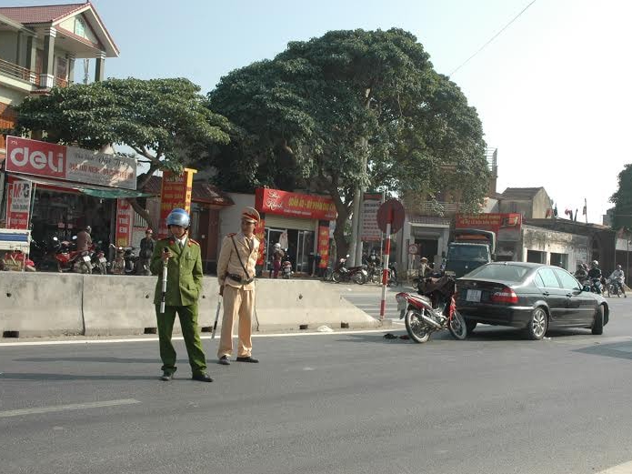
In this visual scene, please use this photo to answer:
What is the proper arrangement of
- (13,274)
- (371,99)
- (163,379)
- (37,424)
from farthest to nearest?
(371,99) → (13,274) → (163,379) → (37,424)

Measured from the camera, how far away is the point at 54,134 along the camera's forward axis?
26.6m

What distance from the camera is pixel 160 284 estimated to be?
23.3ft

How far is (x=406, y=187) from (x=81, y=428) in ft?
105

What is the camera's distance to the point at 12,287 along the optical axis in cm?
946

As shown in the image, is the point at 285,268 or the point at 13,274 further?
the point at 285,268

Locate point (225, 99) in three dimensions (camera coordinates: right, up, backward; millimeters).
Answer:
(-4062, 6200, -32473)

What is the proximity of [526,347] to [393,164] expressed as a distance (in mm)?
24818

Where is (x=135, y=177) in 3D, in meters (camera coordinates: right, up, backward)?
(-6.95, 2.27, -27.69)

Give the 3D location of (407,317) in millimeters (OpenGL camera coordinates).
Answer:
(1455, -1282, -11330)

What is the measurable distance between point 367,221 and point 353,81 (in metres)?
6.50

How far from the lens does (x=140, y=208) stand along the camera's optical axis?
28442 mm

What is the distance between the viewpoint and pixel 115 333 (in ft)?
33.9

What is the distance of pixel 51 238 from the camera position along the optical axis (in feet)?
90.9

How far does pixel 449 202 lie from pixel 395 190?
16405 mm

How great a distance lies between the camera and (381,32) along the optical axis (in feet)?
107

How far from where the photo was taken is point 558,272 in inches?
540

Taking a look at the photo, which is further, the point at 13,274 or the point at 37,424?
the point at 13,274

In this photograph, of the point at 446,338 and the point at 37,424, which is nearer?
the point at 37,424

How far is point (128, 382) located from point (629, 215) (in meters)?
57.4

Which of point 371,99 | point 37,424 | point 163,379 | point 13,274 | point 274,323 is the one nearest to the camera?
point 37,424

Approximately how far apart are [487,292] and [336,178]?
22214 millimetres

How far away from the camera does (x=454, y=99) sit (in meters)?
34.9
